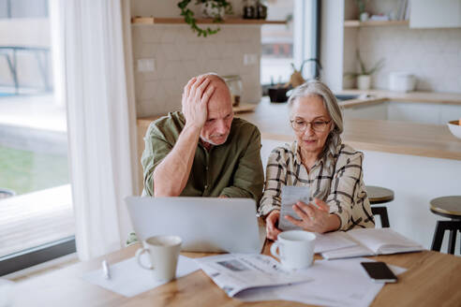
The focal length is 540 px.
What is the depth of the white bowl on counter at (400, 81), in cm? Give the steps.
Endpoints: (388, 82), (416, 82)
True span ≈ 26.5 cm
Apparent span = 416 - 388 = 28 px
Distance from the camera = focal length * true span / apparent span = 540 * 26.5 / 28 = 511.1 cm
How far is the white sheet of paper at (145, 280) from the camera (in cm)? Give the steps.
Endpoints: (85, 277), (199, 267)
True span ≈ 28.8 cm
Apparent span = sqrt((199 - 85)^2 + (277 - 267)^2) = 114 px
Distance from the camera = focal length * true span / apparent span = 540 * 28.8 / 114 = 136.4 cm
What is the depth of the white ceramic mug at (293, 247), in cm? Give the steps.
Endpoints: (270, 249), (314, 249)
True span ≈ 11.3 cm
Apparent span = 314 - 270 = 44 px
Distance from the camera = focal length * true span / apparent span = 540 * 11.3 / 44 = 138.7 cm
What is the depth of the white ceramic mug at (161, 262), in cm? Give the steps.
Endpoints: (162, 235), (162, 283)
True span ≈ 11.7 cm
Apparent span = 283 - 235 = 48 px
Distance from the camera = focal length * true span / apparent span = 540 * 11.7 / 48 = 131.6 cm
